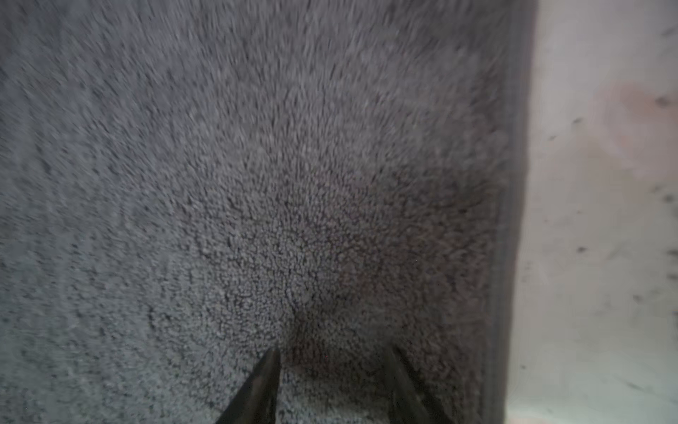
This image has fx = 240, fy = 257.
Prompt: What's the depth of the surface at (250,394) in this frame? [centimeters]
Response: 6.8 centimeters.

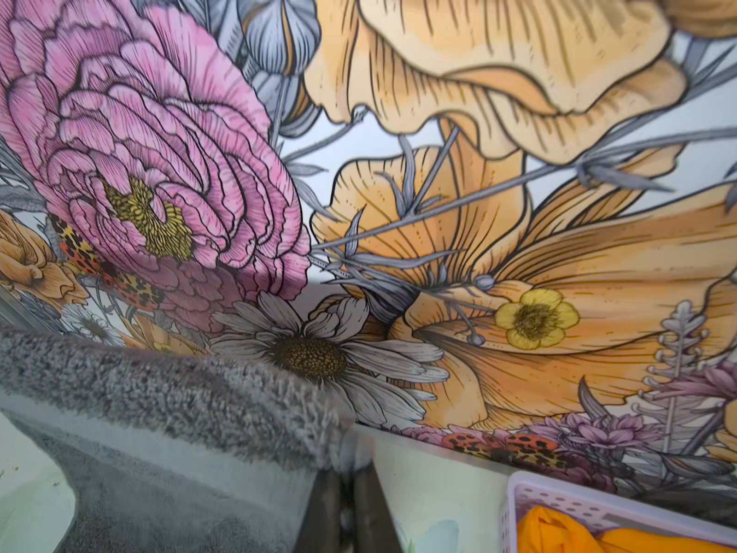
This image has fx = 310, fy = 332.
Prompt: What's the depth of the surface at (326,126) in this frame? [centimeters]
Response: 21.4 centimeters.

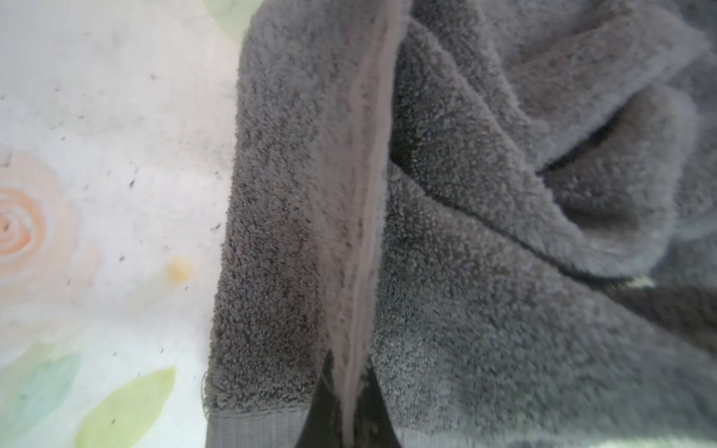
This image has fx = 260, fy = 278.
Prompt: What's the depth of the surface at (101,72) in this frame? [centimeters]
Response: 13.0 centimeters.

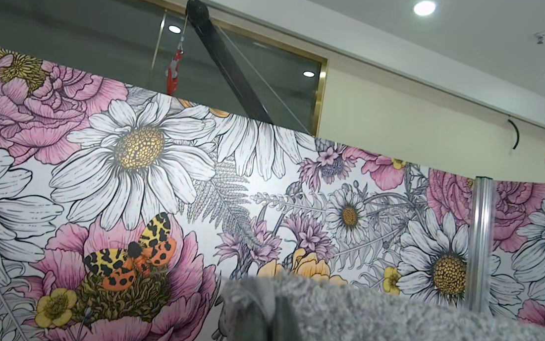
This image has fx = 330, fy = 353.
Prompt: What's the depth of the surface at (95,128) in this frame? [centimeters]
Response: 61.0 centimeters.

